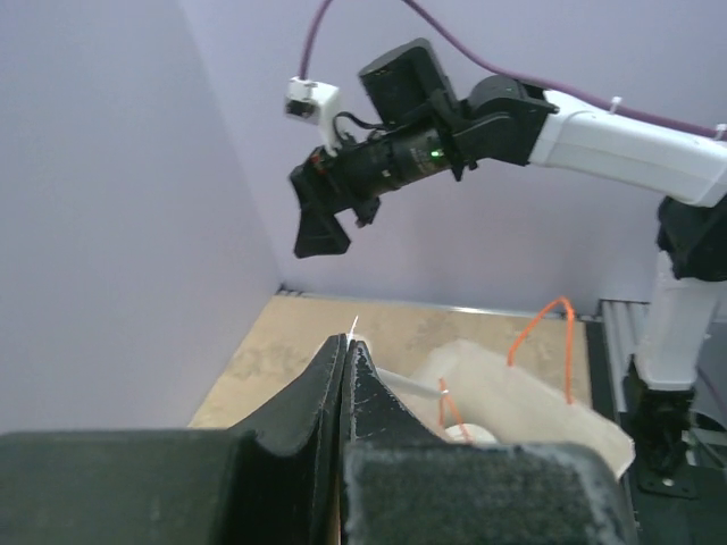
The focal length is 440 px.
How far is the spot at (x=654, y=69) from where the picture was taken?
24.2 inches from the camera.

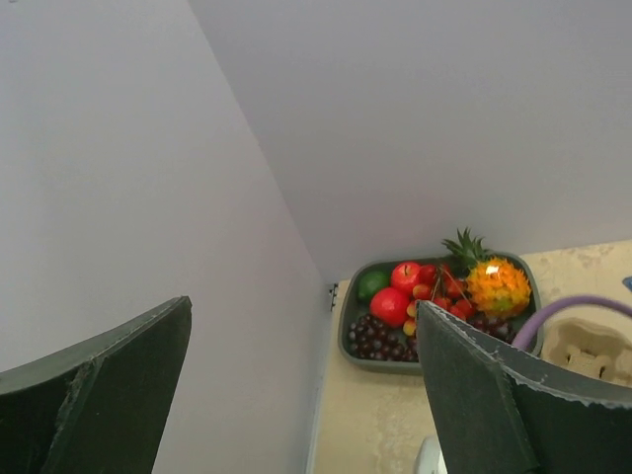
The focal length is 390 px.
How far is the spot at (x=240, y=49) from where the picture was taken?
24.1 inches from the camera.

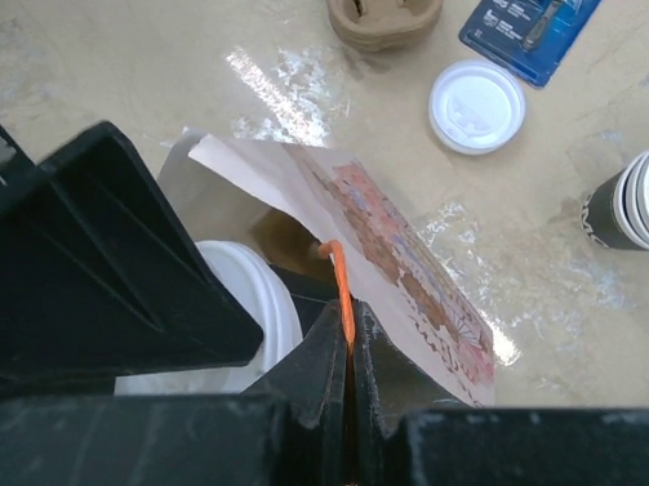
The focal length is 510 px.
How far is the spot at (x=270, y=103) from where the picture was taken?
20.8 inches from the camera.

